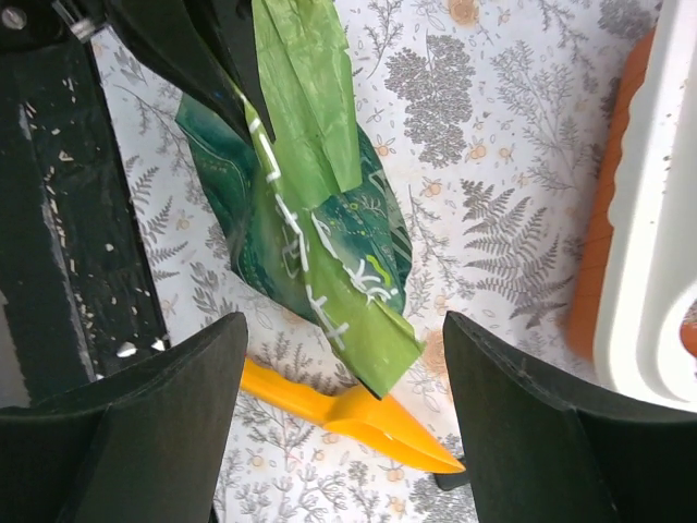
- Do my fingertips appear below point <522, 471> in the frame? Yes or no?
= no
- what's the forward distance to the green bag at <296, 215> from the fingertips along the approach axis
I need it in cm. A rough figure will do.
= 8
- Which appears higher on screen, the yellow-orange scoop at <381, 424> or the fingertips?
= the fingertips
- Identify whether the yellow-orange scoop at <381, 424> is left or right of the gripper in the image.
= right
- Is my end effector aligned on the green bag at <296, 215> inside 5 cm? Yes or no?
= yes
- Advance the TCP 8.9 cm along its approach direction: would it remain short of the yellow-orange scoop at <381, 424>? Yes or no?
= no
